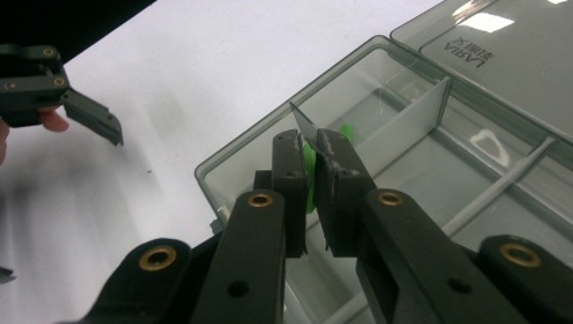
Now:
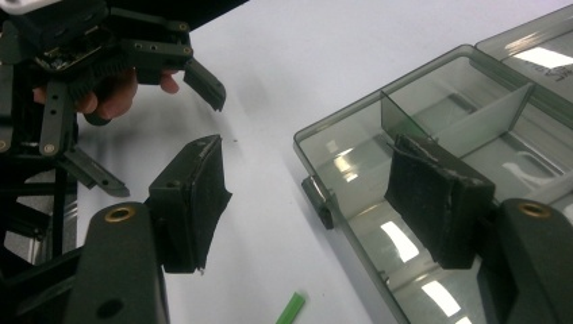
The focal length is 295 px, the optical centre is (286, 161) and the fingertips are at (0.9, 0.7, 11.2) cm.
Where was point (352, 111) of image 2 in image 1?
[260, 130]
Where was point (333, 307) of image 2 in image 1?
out of view
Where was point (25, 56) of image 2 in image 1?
out of view
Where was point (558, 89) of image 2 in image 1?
[479, 77]
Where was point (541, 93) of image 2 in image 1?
[459, 87]
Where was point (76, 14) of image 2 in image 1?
out of view
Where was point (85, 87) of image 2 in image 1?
out of view
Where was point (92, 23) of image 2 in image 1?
out of view
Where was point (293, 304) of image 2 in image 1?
out of view
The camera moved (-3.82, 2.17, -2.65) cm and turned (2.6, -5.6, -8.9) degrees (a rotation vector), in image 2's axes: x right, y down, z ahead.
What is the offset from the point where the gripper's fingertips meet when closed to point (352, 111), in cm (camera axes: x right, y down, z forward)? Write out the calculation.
In image 1: (260, 130)
Lens distortion: small
With the camera's turn undone = (260, 130) rotated by (-2.6, 5.6, 8.9) degrees = (293, 142)
Parallax in x = 293 - 352 = -59 px
Pixels from centre = 293 - 286 = 7 px
Depth = (focal length · move right - pixels from centre · move ahead) / parallax = (295 · (-3.82) - 7 · (-2.65)) / (-59) = (-1126.9 - (-18.55)) / (-59) = -1108.35 / (-59) = 18.8 cm
Right of the camera = (x - centre x) · depth / focal length = (352 - 286) · 18.8 / 295 = 4.2 cm
Down from the camera = (y - centre y) · depth / focal length = (111 - 161) · 18.8 / 295 = -3.2 cm
From the fingertips = (right, down, depth) - fingertips = (4.2, -3.2, 18.8) - (0.9, 0.7, 11.2) = (3.3, -3.9, 7.6) cm
Would closing now pinch that exact spot? no
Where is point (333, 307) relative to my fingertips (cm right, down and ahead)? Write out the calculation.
In image 1: out of view, so can't triangulate
Estimated depth ≈ 16.2 cm
Right of the camera = (x - centre x) · depth / focal length = (333 - 286) · 16.2 / 295 = 2.6 cm
Down from the camera = (y - centre y) · depth / focal length = (307 - 161) · 16.2 / 295 = 8.0 cm
From the fingertips = (right, down, depth) - fingertips = (2.6, 8.0, 16.2) - (0.9, 0.7, 11.2) = (1.7, 7.3, 5.0) cm
Would closing now pinch that exact spot? no
